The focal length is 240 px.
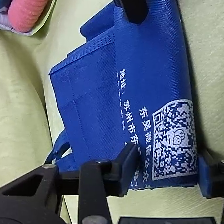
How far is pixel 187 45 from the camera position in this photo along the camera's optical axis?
168 mm

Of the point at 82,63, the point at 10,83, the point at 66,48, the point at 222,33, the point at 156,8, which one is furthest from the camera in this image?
the point at 10,83

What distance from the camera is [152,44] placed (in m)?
0.175

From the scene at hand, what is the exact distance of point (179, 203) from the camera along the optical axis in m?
0.183

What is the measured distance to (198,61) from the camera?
159 millimetres

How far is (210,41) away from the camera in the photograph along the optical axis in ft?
0.485

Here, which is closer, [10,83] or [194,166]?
[194,166]

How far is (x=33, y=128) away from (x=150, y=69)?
1.530 feet

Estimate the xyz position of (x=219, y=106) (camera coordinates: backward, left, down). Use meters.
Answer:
(-0.145, -0.068, -0.003)

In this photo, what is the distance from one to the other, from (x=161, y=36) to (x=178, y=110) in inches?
2.29

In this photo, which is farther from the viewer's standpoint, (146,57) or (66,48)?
(66,48)

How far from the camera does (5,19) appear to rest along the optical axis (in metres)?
0.667

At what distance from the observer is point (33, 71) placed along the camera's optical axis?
26.76 inches

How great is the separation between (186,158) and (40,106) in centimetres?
53.7

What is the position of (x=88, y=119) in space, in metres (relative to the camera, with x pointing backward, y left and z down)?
(-0.234, 0.023, 0.008)

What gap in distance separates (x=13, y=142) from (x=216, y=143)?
1.618ft

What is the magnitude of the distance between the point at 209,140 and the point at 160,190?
0.076 metres

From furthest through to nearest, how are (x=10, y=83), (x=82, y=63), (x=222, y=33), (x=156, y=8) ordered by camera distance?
1. (x=10, y=83)
2. (x=82, y=63)
3. (x=156, y=8)
4. (x=222, y=33)

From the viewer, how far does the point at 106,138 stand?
0.219 metres

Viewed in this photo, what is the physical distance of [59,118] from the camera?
0.495m

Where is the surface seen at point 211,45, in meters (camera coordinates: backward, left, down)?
(-0.147, -0.065, -0.044)

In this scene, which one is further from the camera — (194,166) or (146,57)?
(146,57)
